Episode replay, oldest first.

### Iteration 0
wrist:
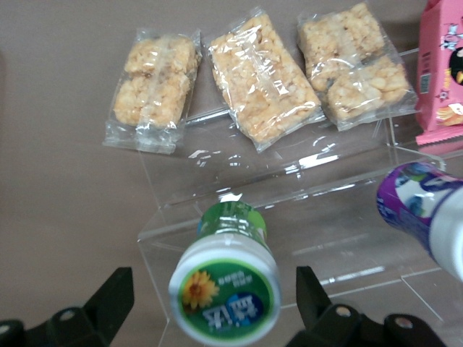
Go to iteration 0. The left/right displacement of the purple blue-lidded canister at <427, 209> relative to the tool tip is 111 mm to the right.

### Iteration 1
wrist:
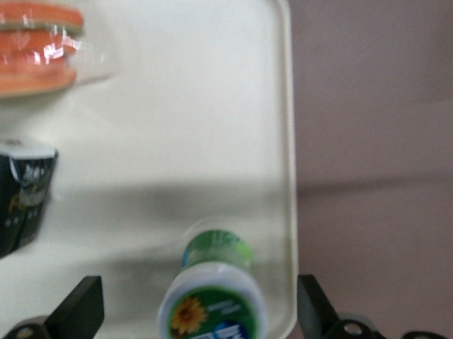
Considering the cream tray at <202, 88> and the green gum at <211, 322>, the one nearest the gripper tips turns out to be the green gum.
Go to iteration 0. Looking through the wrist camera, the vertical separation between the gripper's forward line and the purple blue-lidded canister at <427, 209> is 36 mm up.
